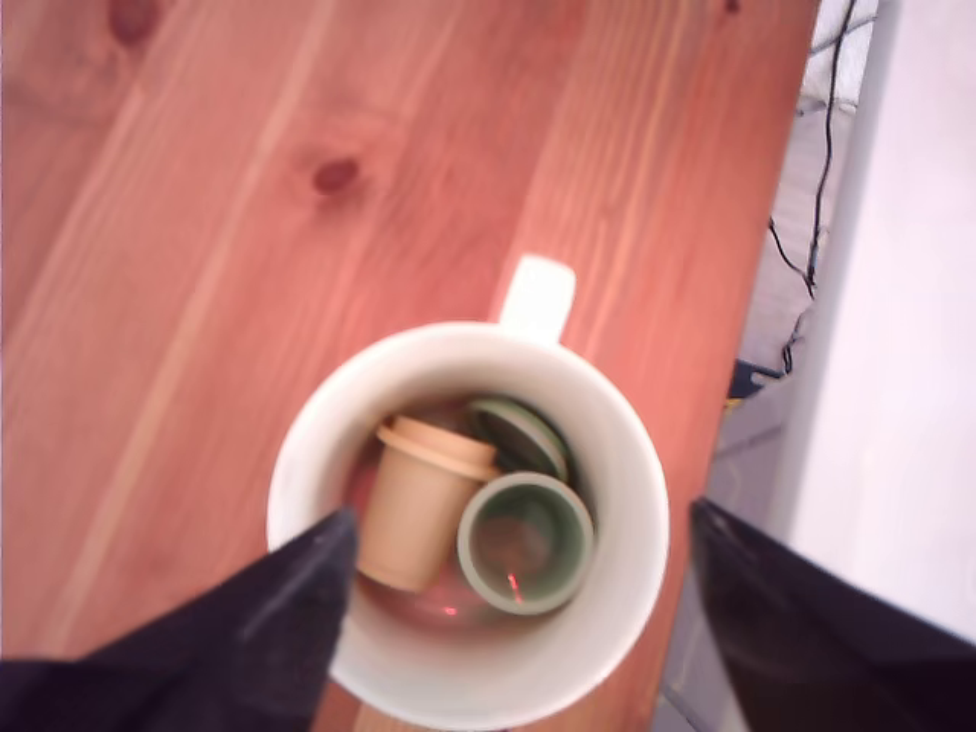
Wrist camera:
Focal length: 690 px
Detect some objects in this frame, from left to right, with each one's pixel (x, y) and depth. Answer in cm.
- orange toy cup: [427, 475], 18.3 cm
- white mug: [523, 671], 15.3 cm
- dark green lid: [523, 439], 18.7 cm

